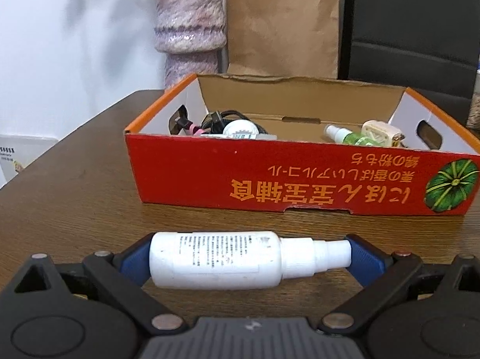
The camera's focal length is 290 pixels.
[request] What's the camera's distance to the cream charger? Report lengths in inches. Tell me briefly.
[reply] 12.4 inches.
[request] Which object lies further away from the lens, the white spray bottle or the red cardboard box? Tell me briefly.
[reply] The red cardboard box, by depth.
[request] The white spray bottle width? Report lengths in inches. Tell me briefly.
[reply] Looks like 1.0 inches.
